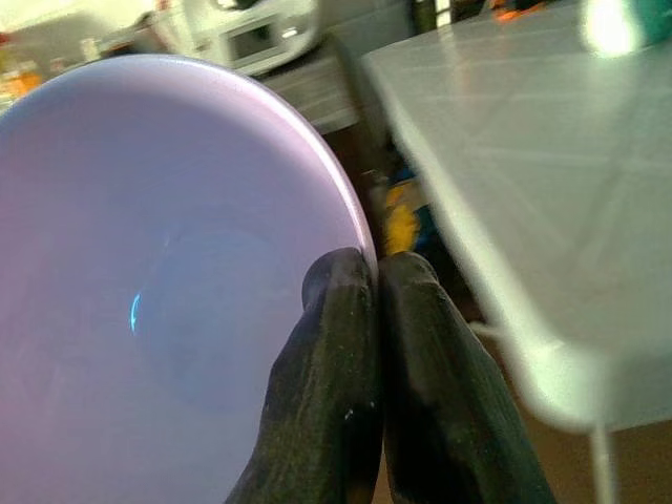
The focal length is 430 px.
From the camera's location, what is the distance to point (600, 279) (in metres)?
0.19

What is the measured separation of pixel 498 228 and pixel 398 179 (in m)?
0.76

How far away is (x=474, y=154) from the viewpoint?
329 millimetres

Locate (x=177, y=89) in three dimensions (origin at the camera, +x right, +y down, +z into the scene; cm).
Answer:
(-4.2, -4.2, 11.4)

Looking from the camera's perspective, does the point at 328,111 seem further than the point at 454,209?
Yes

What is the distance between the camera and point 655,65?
359mm

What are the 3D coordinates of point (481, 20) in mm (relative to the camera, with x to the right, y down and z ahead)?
(258, -398, 740)

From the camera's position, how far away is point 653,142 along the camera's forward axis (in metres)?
0.27

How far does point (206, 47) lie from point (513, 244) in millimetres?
846

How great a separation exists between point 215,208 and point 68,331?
6.6 cm

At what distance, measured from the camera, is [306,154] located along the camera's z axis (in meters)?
0.10

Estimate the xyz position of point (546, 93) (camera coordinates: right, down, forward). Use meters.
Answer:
(0.192, -0.140, 0.383)

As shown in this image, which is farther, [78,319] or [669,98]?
[669,98]

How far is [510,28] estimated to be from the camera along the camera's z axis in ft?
2.06

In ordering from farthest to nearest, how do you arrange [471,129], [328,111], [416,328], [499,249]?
[328,111]
[471,129]
[499,249]
[416,328]

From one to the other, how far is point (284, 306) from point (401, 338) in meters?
0.07

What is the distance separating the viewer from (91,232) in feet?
0.47

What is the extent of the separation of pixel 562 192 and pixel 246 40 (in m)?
0.78

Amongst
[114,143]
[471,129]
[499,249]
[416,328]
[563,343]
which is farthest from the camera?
[471,129]

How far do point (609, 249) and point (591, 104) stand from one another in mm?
192

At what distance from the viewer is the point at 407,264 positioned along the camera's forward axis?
85mm

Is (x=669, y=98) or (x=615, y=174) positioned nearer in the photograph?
(x=615, y=174)

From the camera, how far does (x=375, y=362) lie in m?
0.06
